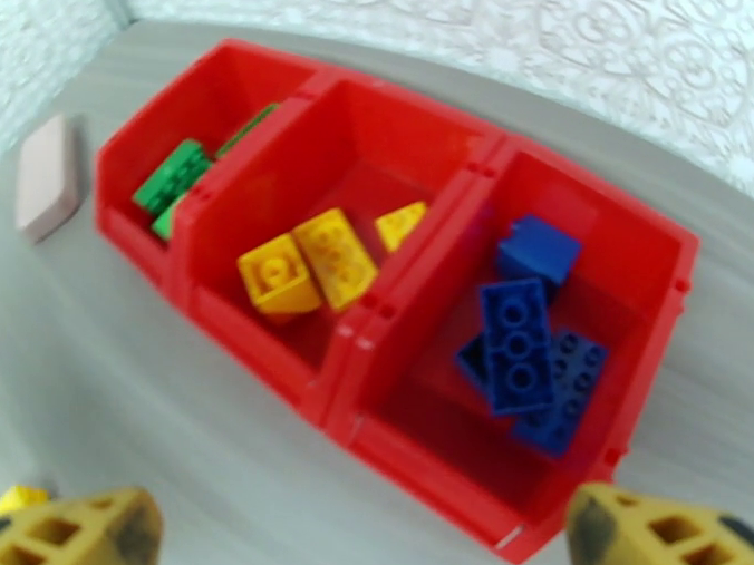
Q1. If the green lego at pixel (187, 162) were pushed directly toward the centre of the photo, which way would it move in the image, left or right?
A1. Right.

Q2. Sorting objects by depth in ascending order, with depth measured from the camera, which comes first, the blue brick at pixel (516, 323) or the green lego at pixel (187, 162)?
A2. The blue brick.

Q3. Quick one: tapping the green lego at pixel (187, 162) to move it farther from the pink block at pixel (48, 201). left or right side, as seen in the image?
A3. Left.

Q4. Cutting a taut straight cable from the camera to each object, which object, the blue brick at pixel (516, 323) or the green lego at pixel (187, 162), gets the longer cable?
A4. The green lego.

